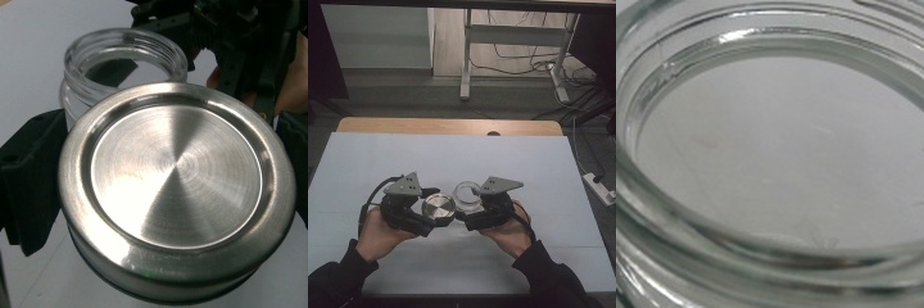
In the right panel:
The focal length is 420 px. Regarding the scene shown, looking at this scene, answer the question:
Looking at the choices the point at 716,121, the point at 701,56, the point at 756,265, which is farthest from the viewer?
the point at 716,121

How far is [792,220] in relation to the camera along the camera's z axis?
0.206 meters

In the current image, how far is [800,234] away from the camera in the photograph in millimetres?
200

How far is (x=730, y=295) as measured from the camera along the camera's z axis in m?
0.064

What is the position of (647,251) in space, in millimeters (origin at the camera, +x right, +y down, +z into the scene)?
(-20, 16, 68)

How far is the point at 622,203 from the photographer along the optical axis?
0.072 metres

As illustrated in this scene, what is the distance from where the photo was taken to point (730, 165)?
0.231 m

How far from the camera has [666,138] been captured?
0.239m

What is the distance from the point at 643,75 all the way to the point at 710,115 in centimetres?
11.6

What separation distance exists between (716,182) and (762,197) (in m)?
0.026

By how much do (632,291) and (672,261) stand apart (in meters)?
0.011

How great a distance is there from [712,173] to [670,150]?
0.095 feet

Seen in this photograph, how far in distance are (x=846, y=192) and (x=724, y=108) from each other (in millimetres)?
94

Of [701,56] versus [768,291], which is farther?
[701,56]

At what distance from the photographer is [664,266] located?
0.067 m

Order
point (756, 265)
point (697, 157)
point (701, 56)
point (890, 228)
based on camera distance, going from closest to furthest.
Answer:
point (756, 265), point (701, 56), point (890, 228), point (697, 157)

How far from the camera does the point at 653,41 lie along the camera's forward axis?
14.2cm

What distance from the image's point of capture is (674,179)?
21.9 centimetres

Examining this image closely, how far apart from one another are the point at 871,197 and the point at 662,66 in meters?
0.127

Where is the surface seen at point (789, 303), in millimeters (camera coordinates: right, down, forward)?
(3, 23, 63)

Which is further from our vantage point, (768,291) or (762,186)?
(762,186)

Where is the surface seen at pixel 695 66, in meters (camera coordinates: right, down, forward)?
(-0.029, -0.034, 0.161)

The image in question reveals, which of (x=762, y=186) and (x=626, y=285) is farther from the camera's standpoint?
(x=762, y=186)
